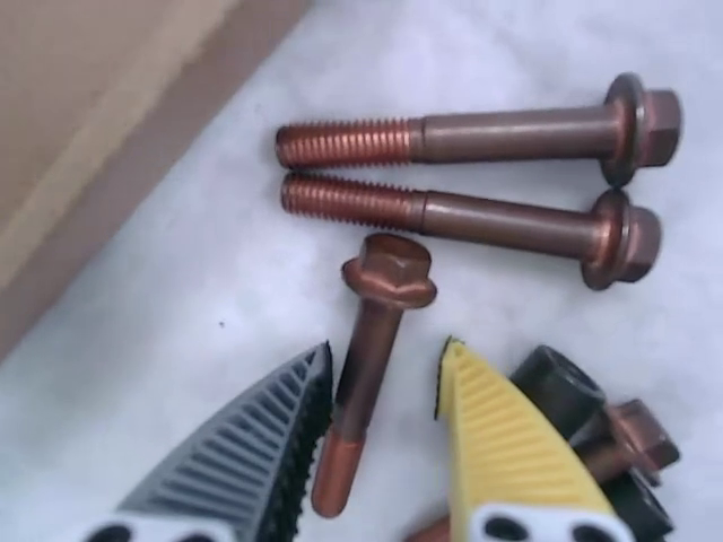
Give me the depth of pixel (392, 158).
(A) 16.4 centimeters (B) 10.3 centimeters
(B)
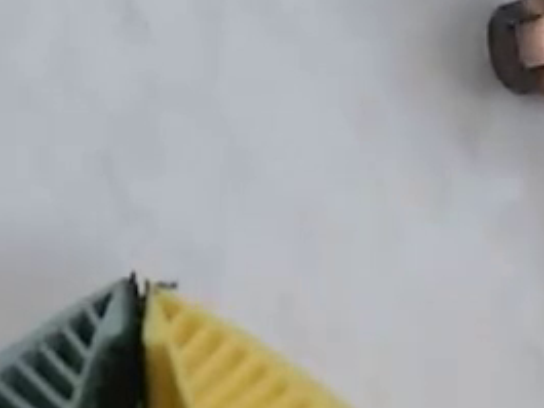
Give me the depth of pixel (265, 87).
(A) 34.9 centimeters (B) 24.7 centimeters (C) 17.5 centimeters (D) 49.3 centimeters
(C)
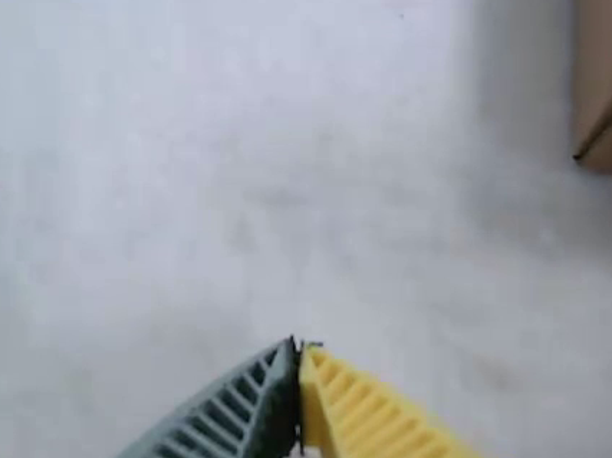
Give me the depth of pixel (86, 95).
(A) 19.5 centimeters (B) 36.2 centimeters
(A)
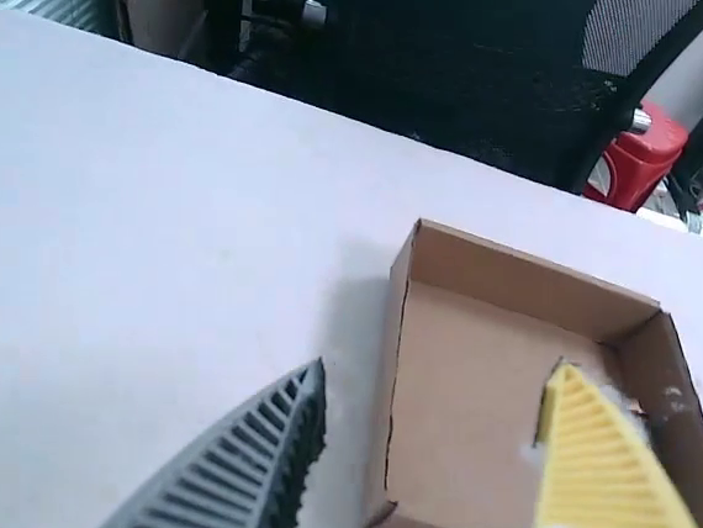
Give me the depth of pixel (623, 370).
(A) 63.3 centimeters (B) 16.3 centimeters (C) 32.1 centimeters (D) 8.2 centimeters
(C)
